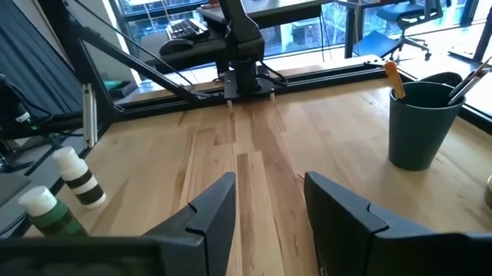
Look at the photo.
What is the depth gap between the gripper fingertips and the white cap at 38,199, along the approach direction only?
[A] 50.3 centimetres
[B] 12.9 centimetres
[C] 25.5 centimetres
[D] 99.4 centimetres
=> [B] 12.9 centimetres
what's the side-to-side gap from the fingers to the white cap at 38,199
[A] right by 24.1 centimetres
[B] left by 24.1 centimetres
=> [B] left by 24.1 centimetres
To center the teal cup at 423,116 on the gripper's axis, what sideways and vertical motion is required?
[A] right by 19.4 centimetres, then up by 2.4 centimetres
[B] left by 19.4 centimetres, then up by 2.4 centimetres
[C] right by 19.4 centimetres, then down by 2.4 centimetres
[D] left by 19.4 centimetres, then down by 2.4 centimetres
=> [C] right by 19.4 centimetres, then down by 2.4 centimetres
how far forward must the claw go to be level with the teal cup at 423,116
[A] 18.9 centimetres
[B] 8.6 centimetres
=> [A] 18.9 centimetres
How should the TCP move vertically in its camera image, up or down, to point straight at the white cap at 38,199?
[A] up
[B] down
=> [B] down
